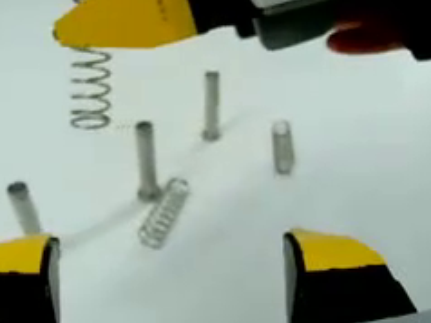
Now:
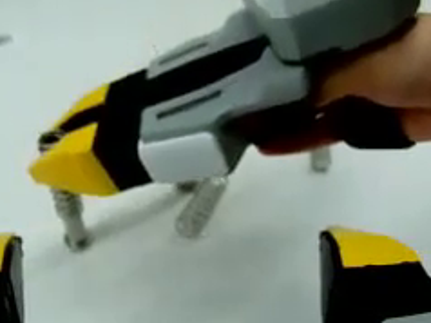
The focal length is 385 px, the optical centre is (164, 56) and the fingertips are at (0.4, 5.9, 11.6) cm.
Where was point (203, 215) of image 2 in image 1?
[165, 224]
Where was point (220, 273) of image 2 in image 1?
[186, 278]
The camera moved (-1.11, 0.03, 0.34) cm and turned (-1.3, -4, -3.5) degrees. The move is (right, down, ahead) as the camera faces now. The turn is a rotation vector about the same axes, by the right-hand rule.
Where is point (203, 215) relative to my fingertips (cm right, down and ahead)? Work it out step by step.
Same point in image 1: (165, 224)
Lens distortion: too large to triangulate
Estimated depth ≈ 21.9 cm
Right of the camera ≈ 2.4 cm
Down from the camera ≈ 9.7 cm
Offset = (right, down, depth) − fingertips = (2.4, 9.7, 21.9) − (0.4, 5.9, 11.6) = (2.0, 3.8, 10.3) cm
Between the fingers? no
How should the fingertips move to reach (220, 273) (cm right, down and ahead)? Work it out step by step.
Same point in image 1: (186, 278)
Lens distortion: too large to triangulate
Estimated depth ≈ 18.7 cm
Right of the camera ≈ 3.1 cm
Down from the camera ≈ 11.9 cm
Offset = (right, down, depth) − fingertips = (3.1, 11.9, 18.7) − (0.4, 5.9, 11.6) = (2.7, 6.0, 7.1) cm
Between the fingers? no
